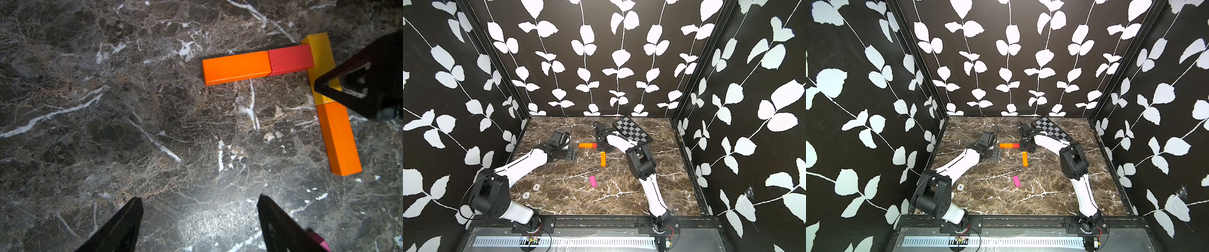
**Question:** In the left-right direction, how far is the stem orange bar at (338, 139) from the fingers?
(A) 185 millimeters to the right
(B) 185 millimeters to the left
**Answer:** (A) 185 millimeters to the right

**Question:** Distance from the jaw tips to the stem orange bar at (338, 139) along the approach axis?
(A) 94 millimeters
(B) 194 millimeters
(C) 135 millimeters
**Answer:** (A) 94 millimeters

